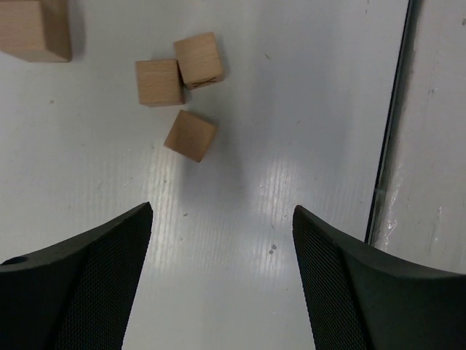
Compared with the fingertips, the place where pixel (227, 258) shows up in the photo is lower.
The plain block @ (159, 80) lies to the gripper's left.
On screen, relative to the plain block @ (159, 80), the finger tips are lower.
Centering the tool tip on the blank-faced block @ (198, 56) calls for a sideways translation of 1.9 centimetres left.
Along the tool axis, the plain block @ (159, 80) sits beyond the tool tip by 9.9 centimetres.
